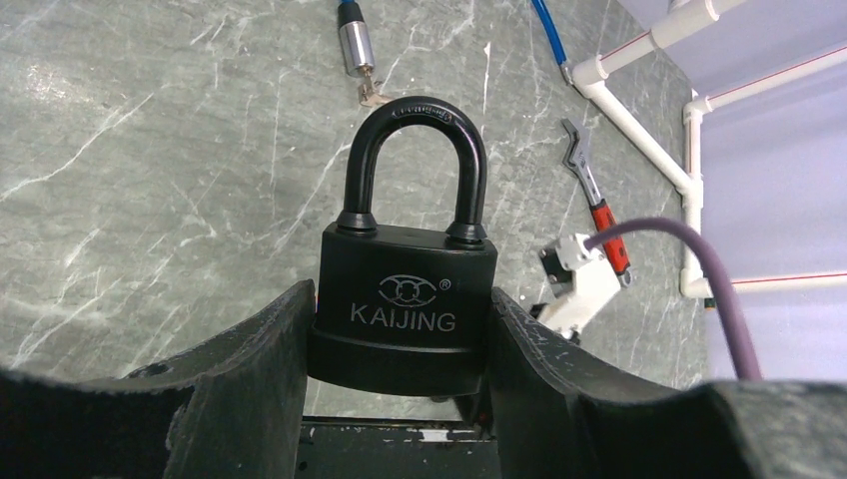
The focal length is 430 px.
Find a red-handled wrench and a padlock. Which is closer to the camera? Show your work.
Red-handled wrench: at (574, 162), depth ~ 57.3 cm
Padlock: at (407, 276), depth ~ 12.3 cm
Comparison: 12.3 < 57.3
Closer: padlock
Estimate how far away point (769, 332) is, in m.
0.752
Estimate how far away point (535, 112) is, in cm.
55.7
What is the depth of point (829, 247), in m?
0.719
